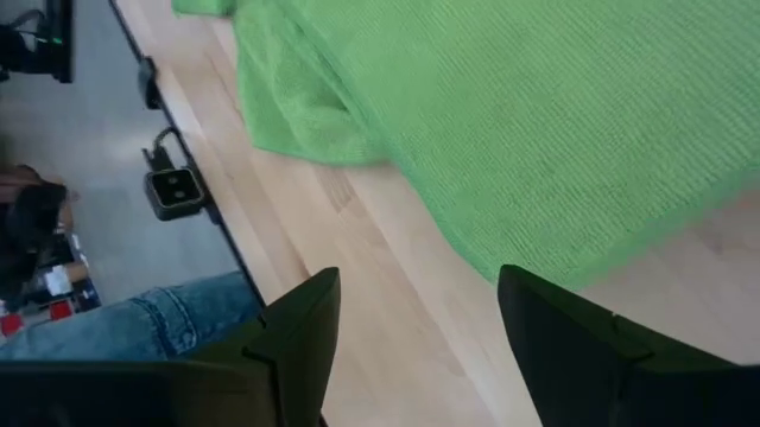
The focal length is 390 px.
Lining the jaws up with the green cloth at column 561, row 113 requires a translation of 63 mm to the right and 40 mm up.
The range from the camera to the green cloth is 155 mm.
